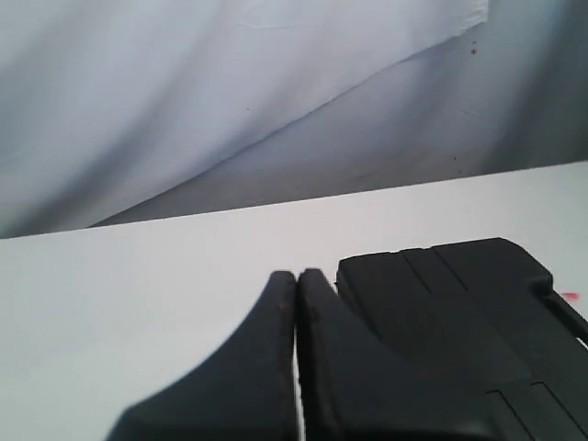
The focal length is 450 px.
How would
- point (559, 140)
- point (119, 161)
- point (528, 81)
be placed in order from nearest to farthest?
1. point (119, 161)
2. point (528, 81)
3. point (559, 140)

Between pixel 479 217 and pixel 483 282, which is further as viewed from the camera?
pixel 479 217

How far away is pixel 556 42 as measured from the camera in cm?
98.4

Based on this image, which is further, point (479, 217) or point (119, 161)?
point (119, 161)

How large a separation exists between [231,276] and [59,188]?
479 millimetres

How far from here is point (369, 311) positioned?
422 millimetres

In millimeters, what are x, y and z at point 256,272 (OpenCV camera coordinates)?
(-44, 89, 557)

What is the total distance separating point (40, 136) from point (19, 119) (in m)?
0.041

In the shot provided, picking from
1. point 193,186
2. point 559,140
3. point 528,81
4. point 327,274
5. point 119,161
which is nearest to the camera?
point 327,274

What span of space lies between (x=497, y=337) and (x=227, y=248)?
33.8cm

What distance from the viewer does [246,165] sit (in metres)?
0.947

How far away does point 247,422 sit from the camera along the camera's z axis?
0.172ft

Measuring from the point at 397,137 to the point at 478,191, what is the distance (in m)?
0.326

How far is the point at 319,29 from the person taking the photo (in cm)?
85.1

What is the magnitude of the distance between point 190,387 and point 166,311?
1.521 feet

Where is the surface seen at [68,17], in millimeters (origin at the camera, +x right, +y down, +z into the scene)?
(-354, -288, 722)

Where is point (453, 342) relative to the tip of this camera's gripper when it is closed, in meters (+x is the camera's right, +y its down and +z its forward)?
(0.138, 0.091, 0.276)

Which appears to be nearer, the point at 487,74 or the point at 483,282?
the point at 483,282

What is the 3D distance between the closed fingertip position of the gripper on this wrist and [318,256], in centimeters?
46.7

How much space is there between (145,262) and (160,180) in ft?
1.166

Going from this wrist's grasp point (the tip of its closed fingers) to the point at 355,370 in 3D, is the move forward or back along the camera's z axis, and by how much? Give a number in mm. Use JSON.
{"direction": "back", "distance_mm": 50}

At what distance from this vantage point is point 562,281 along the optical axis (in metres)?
0.542

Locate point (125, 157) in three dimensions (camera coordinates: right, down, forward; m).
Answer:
(-0.315, -0.080, 0.857)

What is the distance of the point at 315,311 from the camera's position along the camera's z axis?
0.302ft

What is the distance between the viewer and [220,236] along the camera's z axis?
627 millimetres

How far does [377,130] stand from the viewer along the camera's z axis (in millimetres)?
1000

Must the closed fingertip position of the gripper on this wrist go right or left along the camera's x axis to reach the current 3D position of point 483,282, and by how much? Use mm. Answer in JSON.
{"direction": "right", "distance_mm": 192}
